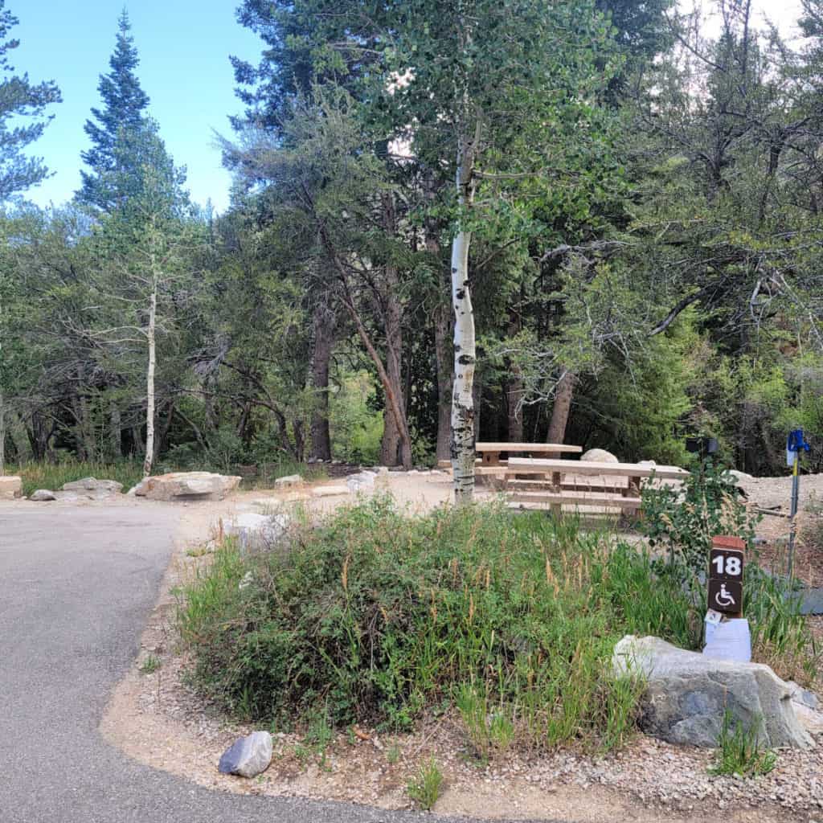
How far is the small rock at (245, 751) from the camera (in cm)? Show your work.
Edge pixels: (220, 756), (272, 755)
True span ~ 23.8 cm
Span in the image = sqrt((272 - 220)**2 + (756 - 755)**2) = 52 px
Focal length ~ 670 px
Distance = focal length * true span / span in the image = 670 * 23.8 / 52 = 306.7 cm
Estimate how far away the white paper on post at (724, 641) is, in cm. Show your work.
Edge pixels: (727, 618), (727, 661)
True span ~ 23.1 cm
Span in the image = 661 - 618 = 43 px
Distance = focal length * true span / span in the image = 670 * 23.1 / 43 = 359.9 cm
